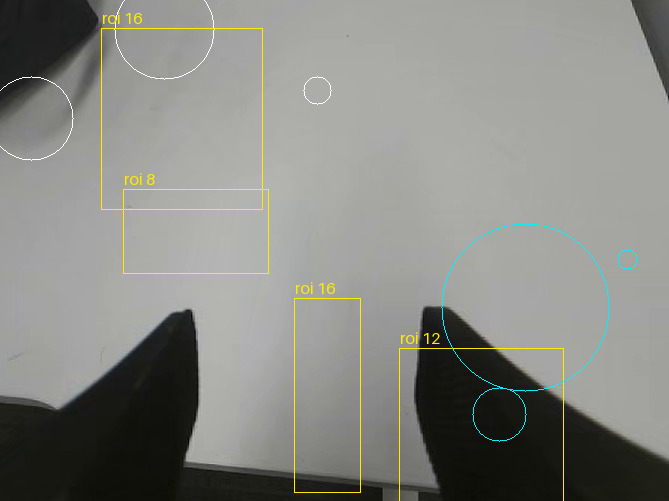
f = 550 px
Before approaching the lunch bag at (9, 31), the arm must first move 194mm left and 43mm up.
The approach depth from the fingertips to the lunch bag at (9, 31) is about 299mm.
